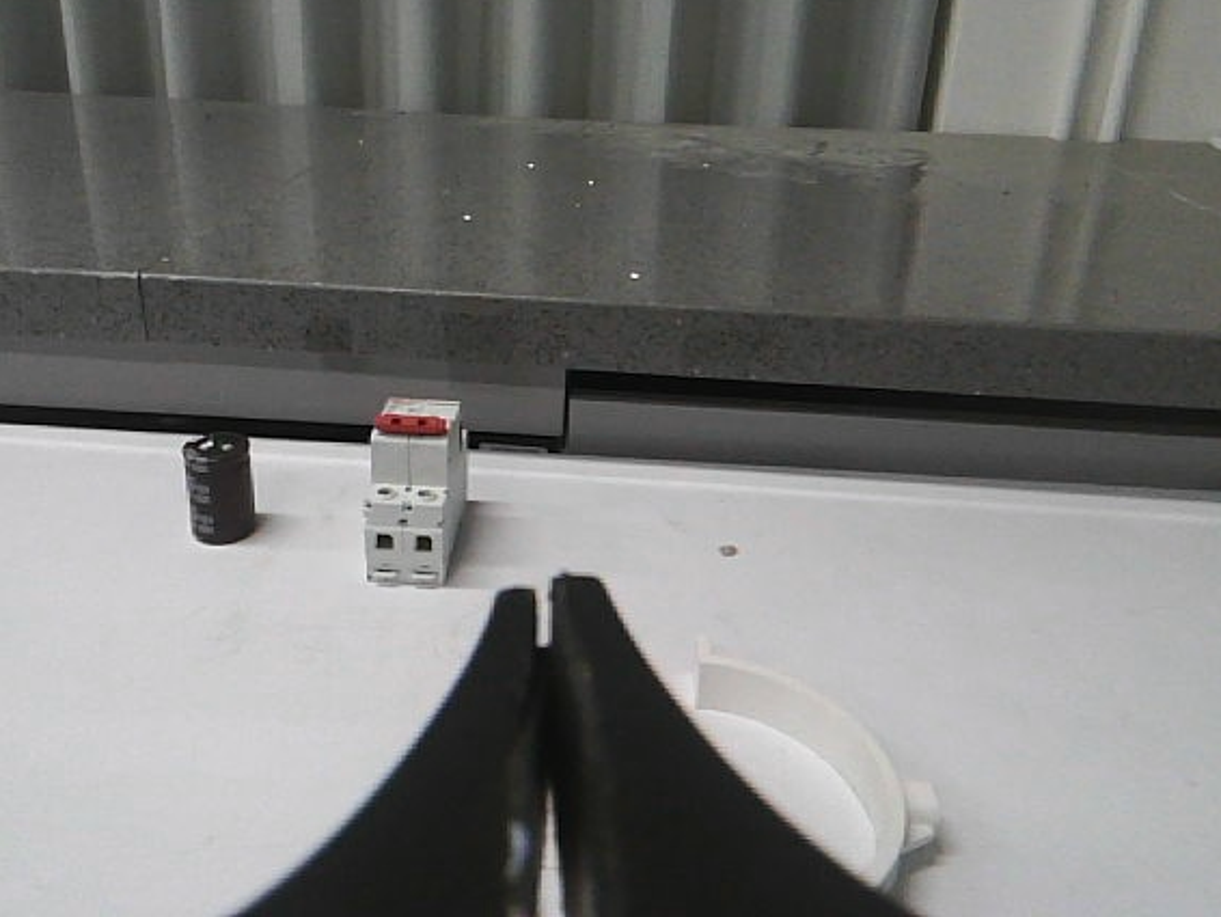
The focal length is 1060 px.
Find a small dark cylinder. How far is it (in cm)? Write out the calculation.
Position in the image: (218, 488)
Opposite edges: (215, 434), (225, 544)
Size in the image = sqrt((225 - 215)^2 + (544 - 434)^2) = 110 px
Physical size ≈ 5.3 cm
Distance from the camera = focal length * physical size / size in the image = 1060 * 5.3 / 110 = 51.1 cm
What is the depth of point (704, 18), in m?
1.02
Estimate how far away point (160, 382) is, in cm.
60.4
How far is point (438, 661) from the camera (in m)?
0.43
